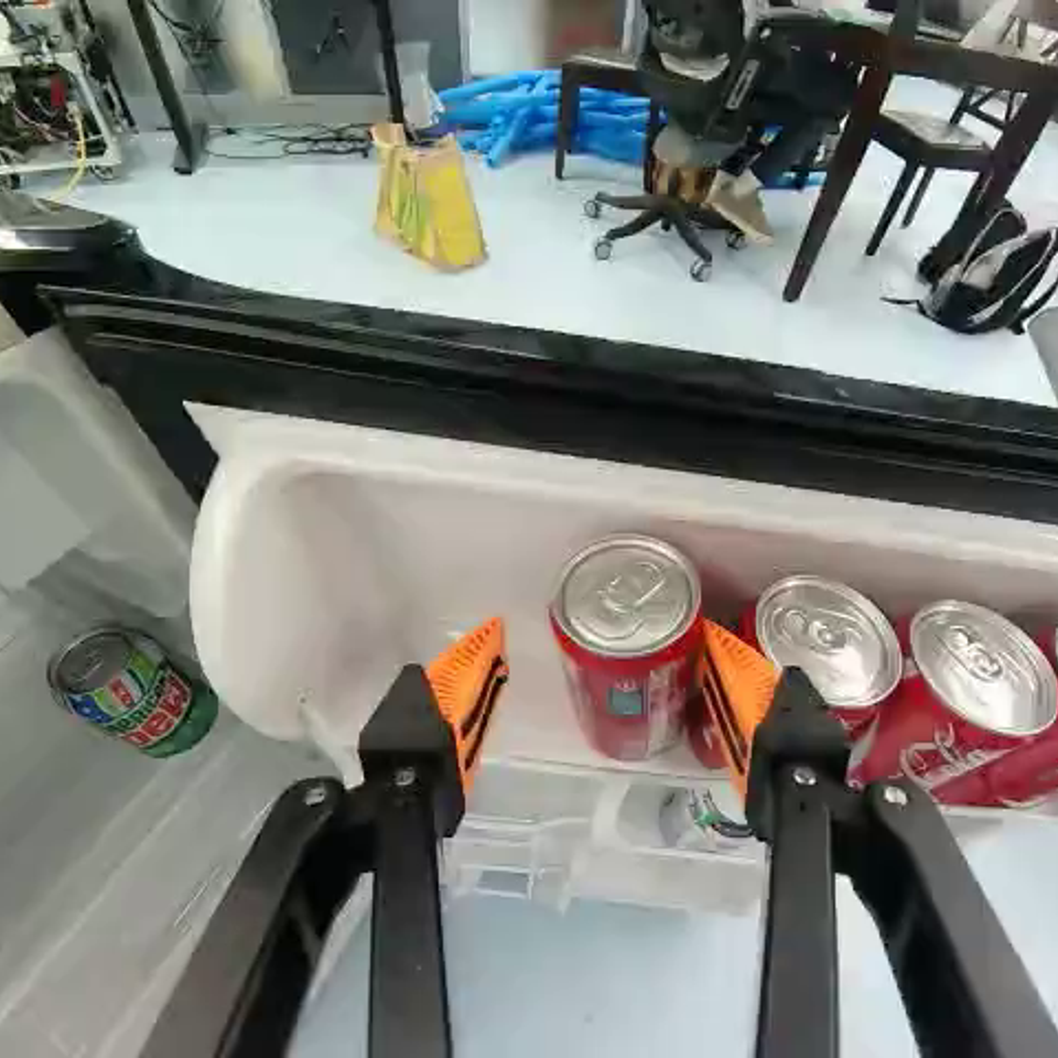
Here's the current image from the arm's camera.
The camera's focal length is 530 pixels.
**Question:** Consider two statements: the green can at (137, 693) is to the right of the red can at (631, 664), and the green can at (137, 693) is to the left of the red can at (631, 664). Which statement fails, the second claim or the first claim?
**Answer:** the first claim

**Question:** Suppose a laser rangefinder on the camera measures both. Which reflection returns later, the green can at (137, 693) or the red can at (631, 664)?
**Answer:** the green can

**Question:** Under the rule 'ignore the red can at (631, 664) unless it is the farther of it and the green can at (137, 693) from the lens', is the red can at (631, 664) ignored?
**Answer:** yes

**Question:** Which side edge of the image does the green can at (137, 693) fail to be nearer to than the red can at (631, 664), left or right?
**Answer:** right

